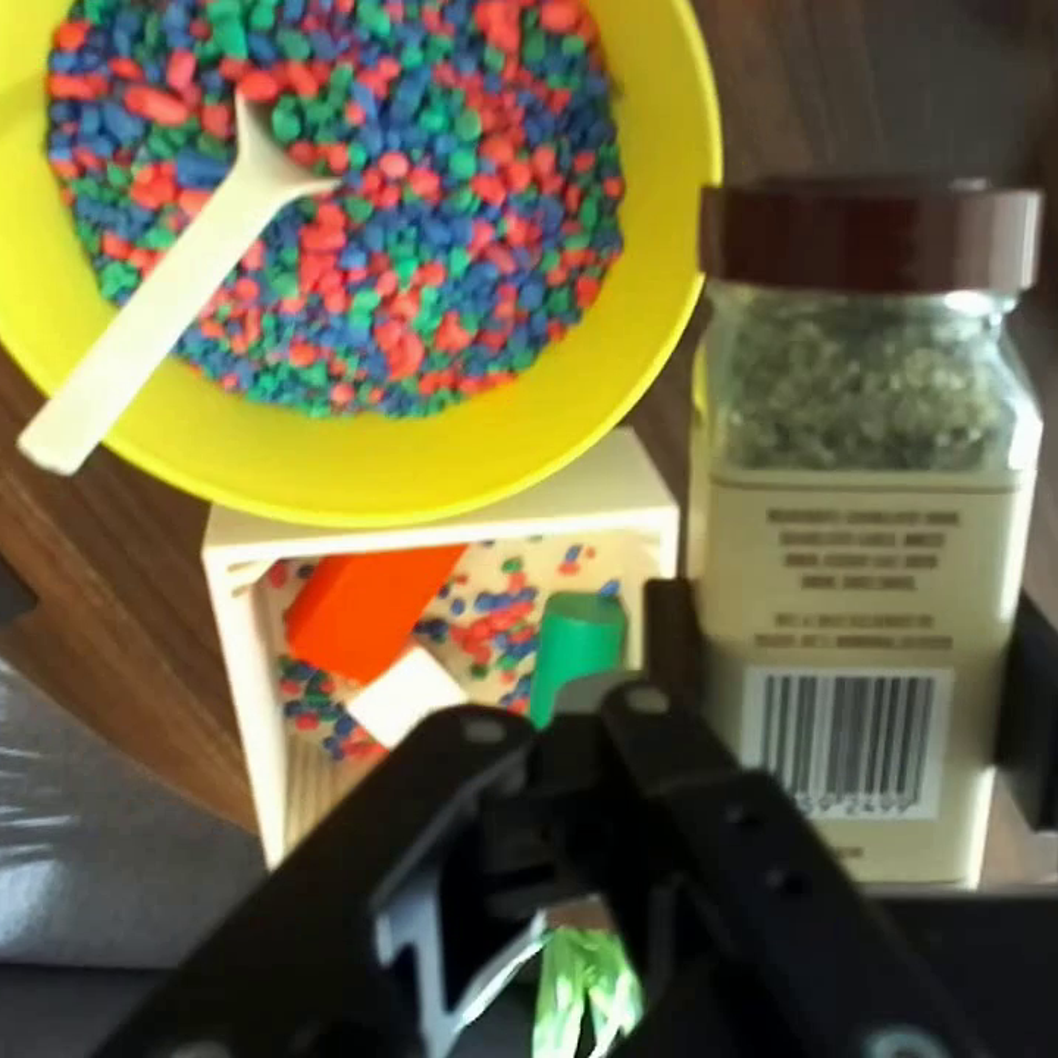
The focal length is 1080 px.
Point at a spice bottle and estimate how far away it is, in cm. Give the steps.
Location: (869, 423)
Opposite edges: (691, 525), (1026, 535)
Size in the image = √((1026 − 691)² + (535 − 525)²) = 335 px
Physical size ≈ 4.2 cm
Depth = focal length × physical size ÷ size in the image = 1080 × 4.2 ÷ 335 = 13.5 cm
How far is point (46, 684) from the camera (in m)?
0.366
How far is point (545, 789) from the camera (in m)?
0.116
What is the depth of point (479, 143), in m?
0.272
